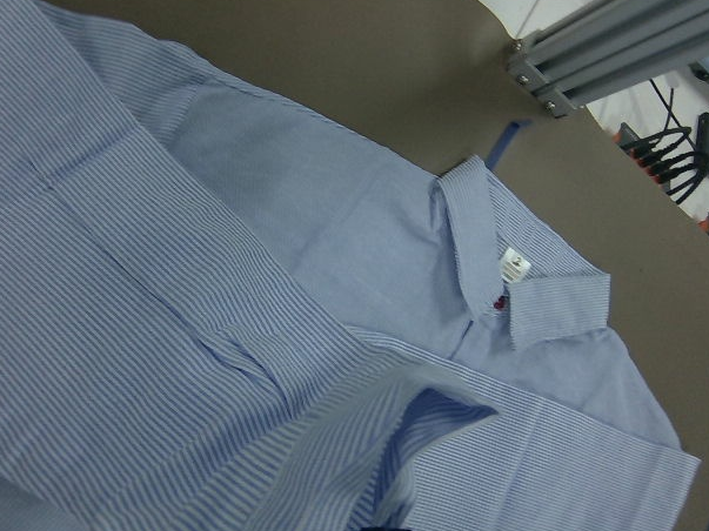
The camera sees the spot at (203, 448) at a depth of 24.8 centimetres.
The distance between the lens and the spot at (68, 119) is 29.5 centimetres.
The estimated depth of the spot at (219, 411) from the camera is 26.0 centimetres.
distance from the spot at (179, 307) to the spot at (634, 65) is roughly 33.4 centimetres
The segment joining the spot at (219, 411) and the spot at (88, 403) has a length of 6.1 centimetres.
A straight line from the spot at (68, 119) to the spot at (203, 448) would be 19.0 centimetres long.
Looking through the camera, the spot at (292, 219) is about 35.9 centimetres away.
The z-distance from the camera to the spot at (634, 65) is 37.3 centimetres.
